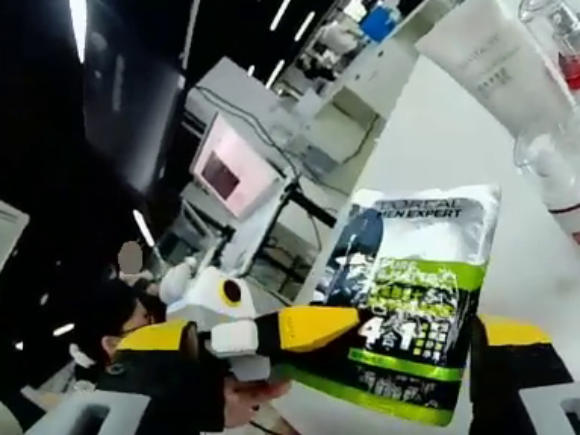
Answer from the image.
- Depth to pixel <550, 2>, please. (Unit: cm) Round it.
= 9
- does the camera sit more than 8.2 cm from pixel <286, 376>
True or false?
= true
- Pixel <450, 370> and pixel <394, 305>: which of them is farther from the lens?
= pixel <394, 305>
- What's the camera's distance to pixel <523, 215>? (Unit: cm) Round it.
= 24
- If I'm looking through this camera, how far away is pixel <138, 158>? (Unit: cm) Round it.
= 87
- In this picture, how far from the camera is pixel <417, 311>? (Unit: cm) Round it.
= 15
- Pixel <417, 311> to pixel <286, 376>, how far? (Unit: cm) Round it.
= 10
